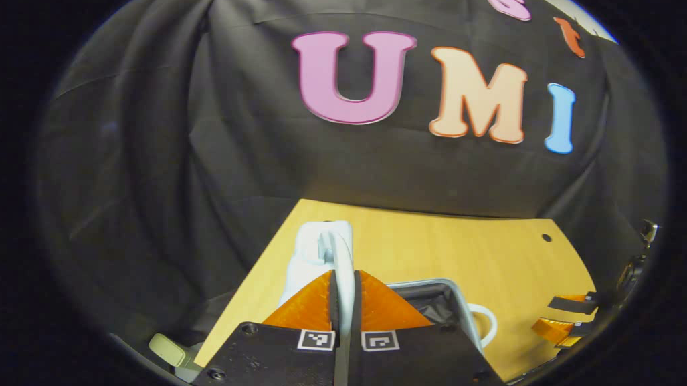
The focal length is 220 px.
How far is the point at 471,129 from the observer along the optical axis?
1.761ft

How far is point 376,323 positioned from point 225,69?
814mm

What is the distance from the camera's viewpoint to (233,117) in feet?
2.113

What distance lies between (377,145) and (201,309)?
3.660ft

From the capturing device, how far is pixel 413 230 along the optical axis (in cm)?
66.2

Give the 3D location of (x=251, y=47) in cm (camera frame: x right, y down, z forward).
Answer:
(-29.8, -51.7, 47.7)

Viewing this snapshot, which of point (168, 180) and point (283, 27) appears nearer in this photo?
point (283, 27)

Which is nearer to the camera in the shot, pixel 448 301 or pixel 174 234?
pixel 448 301

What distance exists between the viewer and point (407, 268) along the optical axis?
520 mm

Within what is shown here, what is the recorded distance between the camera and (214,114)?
625 mm

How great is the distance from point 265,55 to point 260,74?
7.2cm

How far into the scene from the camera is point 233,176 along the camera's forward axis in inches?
29.75

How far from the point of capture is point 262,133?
668 mm

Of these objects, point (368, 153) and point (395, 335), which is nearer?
point (395, 335)

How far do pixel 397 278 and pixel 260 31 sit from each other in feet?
2.990

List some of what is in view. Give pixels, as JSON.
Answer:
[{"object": "pale lid handle", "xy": [340, 253]}]

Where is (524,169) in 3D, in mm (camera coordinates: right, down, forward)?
(656, -86, 570)

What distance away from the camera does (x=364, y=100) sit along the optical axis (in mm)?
547
